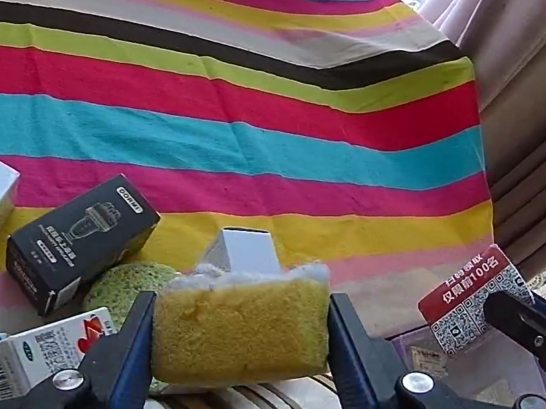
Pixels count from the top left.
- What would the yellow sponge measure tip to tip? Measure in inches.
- 1.7 in.
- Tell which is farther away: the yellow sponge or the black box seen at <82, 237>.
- The black box.
